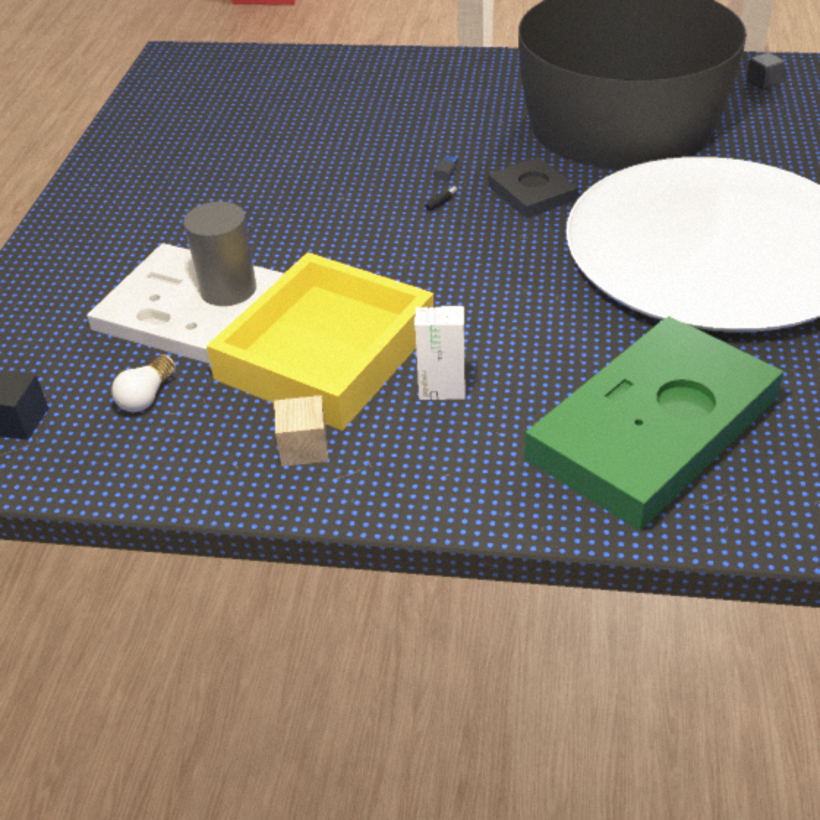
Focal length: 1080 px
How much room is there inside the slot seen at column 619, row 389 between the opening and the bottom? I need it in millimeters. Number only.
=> 3
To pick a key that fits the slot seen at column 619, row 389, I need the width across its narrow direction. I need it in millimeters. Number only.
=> 8
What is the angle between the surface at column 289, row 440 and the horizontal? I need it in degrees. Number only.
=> 89
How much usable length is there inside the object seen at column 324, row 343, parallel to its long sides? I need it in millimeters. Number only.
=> 116
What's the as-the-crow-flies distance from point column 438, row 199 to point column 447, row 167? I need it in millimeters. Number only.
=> 54
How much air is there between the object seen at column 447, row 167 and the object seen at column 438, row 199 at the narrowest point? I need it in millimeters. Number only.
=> 22
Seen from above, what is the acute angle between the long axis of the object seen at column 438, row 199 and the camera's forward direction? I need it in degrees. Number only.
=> 45
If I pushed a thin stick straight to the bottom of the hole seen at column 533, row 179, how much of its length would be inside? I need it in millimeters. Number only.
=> 5
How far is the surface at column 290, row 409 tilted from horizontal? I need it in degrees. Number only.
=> 0
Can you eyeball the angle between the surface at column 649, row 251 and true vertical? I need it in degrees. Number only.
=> 90
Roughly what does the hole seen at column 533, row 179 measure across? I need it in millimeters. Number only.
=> 28
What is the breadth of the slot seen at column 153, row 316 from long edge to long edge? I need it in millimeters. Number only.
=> 17
